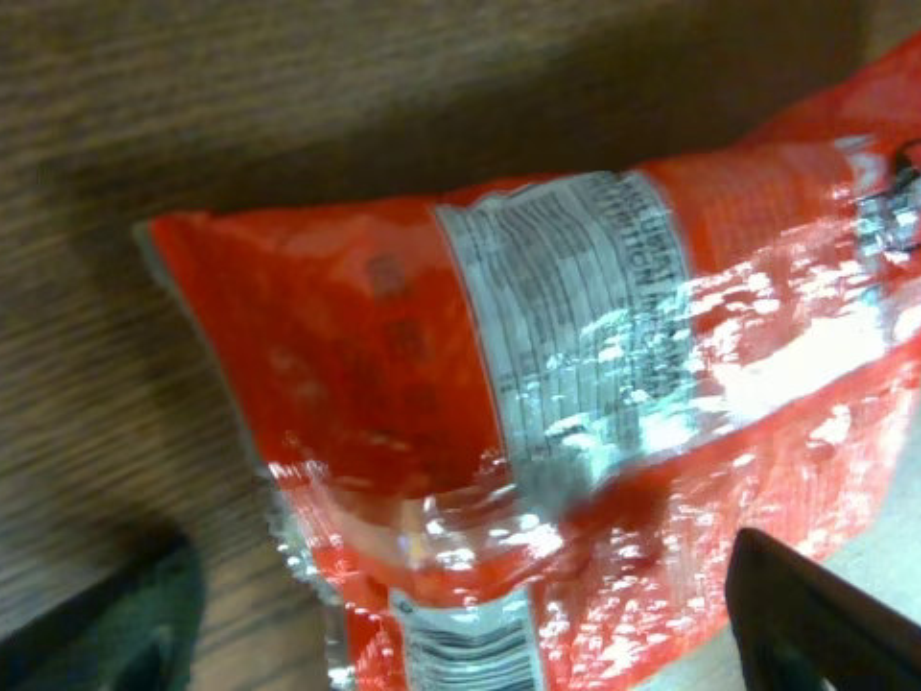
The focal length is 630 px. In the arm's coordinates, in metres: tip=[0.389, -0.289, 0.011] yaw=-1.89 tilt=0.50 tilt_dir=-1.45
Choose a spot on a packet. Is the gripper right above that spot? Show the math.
Packet: at (574, 371)
Spot straight below the gripper: (462, 567)
Gap right in the image: about 0.009 m
Gap up in the image: about 0.033 m
Image right, in the arm's axes = (cos(yaw), sin(yaw)) = (cos(-1.89), sin(-1.89)) = (-0.314, -0.949)
Image up, in the arm's axes = (-sin(yaw), cos(yaw)) = (0.949, -0.314)
Move = gap right * image right + gap up * image up = 0.009 * (-0.314, -0.949) + 0.033 * (0.949, -0.314) = (0.028, -0.019) m
New position = tip + move = (0.389, -0.289) + (0.028, -0.019) = (0.417, -0.308) m
Distance to move = sqrt(0.028^2 + (-0.019)^2) = 0.034 m
Lined up (within 0.02 m)? 0.034 >= 0.02, so no
